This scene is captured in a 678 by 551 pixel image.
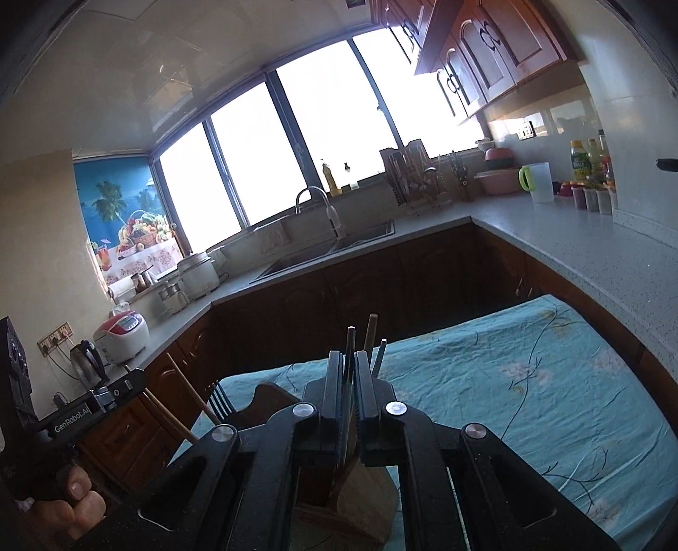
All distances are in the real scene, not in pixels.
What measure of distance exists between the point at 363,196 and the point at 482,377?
54.43 inches

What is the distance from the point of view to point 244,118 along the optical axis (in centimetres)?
160.7

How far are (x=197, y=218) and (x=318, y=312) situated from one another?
1538 mm

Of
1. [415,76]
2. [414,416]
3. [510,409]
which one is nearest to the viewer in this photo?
[414,416]

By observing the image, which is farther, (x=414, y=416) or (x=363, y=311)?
(x=363, y=311)

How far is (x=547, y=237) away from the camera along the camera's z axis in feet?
1.69

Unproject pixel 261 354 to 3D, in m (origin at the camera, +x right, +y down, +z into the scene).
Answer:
(-0.486, 0.369, 1.444)

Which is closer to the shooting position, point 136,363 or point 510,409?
point 510,409

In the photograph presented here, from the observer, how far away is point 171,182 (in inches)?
73.37

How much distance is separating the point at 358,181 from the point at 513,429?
1642mm

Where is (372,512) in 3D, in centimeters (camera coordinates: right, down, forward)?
(2.2, 17.9, 15.4)

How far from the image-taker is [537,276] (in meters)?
0.53

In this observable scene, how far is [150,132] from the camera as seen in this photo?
1462 millimetres

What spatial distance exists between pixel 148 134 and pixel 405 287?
2.42 metres

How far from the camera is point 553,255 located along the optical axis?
0.43 meters

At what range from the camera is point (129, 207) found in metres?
1.48

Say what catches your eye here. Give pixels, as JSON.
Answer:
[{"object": "dark metal chopstick", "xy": [350, 339]}, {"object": "wooden stick", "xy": [372, 329]}, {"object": "fork", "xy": [220, 401]}, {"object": "grey metal stick", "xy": [380, 354]}]

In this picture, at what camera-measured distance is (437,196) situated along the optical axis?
4.353ft
